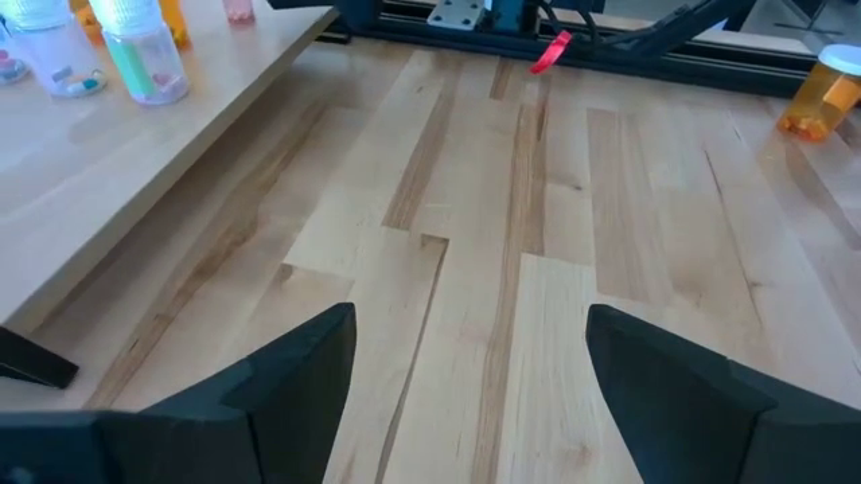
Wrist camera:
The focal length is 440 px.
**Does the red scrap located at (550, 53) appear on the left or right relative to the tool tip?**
Right.

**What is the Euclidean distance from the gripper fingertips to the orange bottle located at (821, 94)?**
Roughly 16.4in.

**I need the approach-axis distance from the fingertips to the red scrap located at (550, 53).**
Roughly 14.4in.

